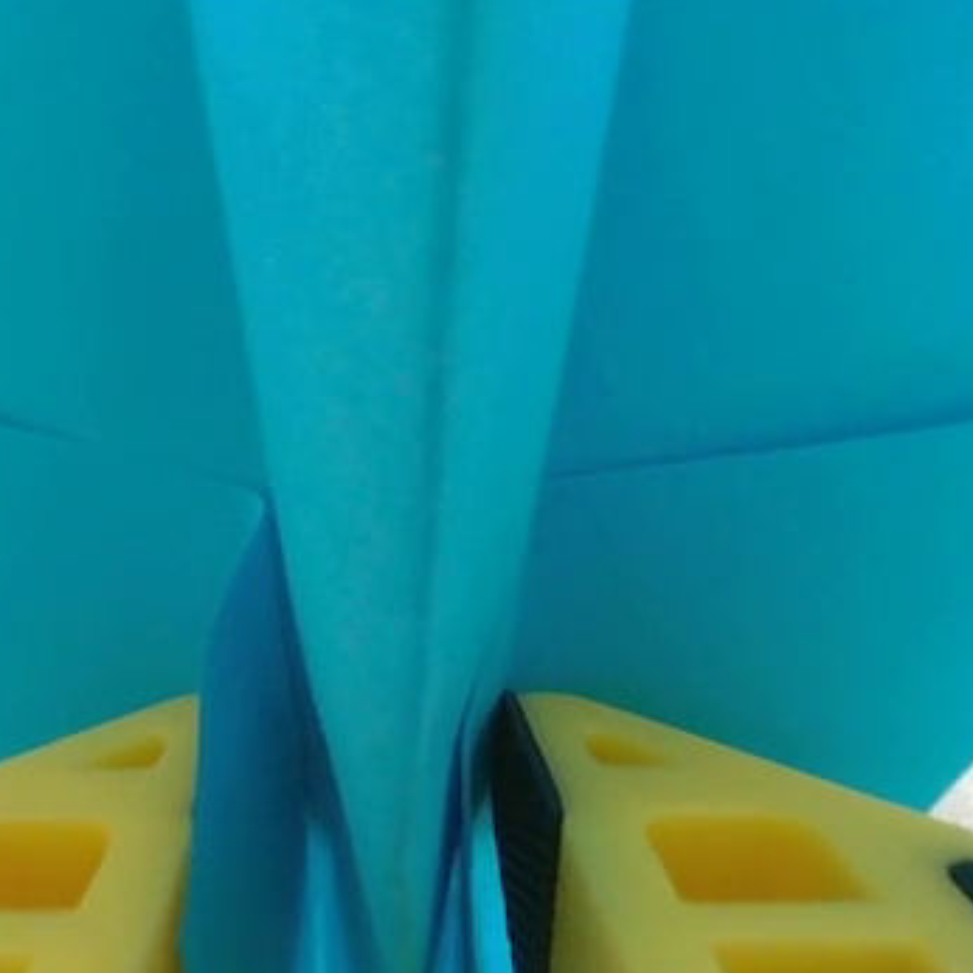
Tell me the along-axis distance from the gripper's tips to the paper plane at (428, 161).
0.3 in
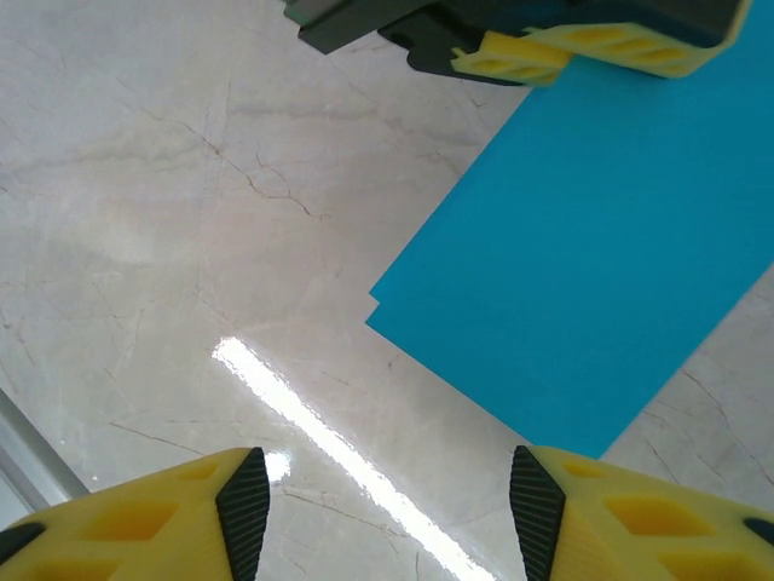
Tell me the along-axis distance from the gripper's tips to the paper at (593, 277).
3.0 in
